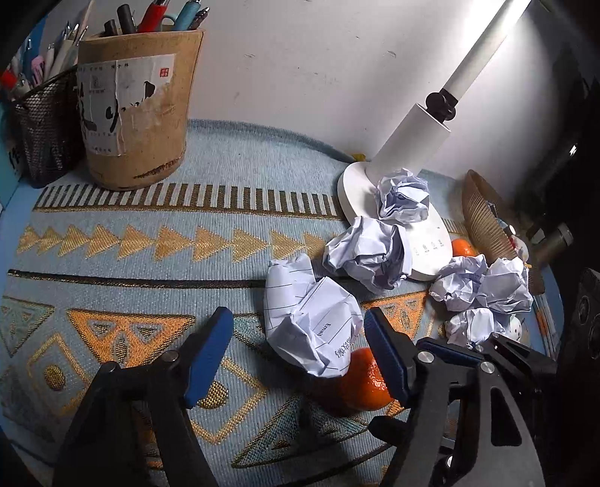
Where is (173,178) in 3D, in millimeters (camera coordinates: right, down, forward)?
(-102, -59, 164)

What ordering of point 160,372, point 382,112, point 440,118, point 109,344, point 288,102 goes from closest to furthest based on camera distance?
point 160,372 < point 109,344 < point 440,118 < point 288,102 < point 382,112

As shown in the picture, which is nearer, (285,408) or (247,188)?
(285,408)

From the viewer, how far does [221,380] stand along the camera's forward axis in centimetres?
10.3

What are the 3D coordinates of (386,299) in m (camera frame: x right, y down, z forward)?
(0.072, 0.040, 0.173)

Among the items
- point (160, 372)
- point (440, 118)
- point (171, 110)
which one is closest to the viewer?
point (160, 372)

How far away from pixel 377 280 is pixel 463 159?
1.118ft

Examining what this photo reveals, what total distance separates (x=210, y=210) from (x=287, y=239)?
62 mm

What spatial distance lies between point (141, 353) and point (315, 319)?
9.6 centimetres

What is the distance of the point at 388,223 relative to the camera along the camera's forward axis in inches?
7.91

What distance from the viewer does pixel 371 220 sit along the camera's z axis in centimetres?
15.7

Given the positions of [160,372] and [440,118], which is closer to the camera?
[160,372]

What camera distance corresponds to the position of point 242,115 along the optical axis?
0.21 m

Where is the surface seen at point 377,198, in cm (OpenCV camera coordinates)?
(7.2, -4.7, 19.6)

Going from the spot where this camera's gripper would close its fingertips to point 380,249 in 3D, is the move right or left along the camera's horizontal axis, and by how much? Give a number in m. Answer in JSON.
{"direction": "right", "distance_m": 0.054}

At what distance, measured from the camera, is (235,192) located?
17.8 centimetres

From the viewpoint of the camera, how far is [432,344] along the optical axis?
0.12 m

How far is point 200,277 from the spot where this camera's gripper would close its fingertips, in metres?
0.06

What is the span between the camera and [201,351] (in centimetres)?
7.5

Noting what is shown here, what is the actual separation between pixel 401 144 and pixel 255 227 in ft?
0.52

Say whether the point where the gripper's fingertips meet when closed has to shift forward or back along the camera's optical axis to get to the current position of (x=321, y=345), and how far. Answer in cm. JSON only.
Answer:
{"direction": "back", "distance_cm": 3.5}

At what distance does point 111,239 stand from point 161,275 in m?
0.05

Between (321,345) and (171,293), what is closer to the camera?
(321,345)

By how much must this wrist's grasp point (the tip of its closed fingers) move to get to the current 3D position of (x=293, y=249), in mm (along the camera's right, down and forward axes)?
(-3, -35, 37)

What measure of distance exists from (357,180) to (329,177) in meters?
0.03

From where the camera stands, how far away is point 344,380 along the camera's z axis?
0.10 m

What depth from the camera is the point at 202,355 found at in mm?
74
